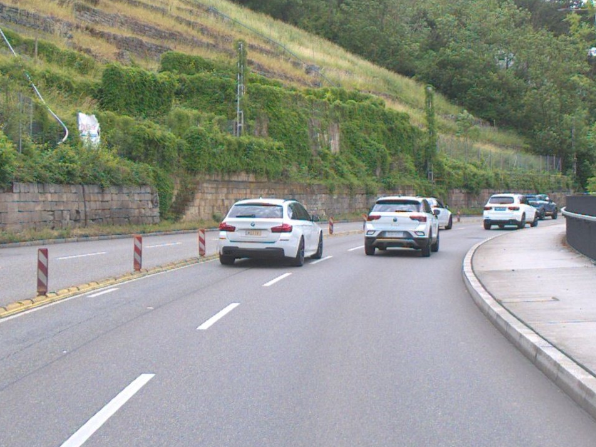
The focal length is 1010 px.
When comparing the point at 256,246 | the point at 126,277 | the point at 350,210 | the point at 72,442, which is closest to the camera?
the point at 72,442

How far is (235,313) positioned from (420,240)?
13.6 metres

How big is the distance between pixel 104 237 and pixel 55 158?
130 inches

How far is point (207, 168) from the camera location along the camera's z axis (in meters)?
45.8

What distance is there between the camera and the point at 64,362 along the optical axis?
937cm

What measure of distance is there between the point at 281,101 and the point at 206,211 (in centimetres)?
1505

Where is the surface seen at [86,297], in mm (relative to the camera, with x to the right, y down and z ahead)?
(-3217, 1066, 15291)

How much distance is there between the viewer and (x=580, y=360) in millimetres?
8914

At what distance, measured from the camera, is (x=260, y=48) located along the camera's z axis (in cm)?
7561

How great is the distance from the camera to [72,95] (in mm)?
42956

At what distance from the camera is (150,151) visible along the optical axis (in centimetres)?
4133

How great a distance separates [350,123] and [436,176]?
11.4 m

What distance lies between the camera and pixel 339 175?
61.7 metres

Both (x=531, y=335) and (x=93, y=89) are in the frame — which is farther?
(x=93, y=89)

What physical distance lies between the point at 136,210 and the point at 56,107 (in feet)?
16.9

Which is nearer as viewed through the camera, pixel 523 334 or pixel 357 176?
pixel 523 334

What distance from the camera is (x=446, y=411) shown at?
7.72 m

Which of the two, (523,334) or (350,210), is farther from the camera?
(350,210)

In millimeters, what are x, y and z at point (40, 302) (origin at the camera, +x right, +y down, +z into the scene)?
(-3541, 1039, 13852)

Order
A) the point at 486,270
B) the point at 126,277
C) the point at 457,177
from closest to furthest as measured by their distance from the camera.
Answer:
the point at 126,277, the point at 486,270, the point at 457,177

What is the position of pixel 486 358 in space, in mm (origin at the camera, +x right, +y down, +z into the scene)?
(1866, 1272, 10081)

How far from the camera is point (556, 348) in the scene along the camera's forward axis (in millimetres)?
9620

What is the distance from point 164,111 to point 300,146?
12.7 meters
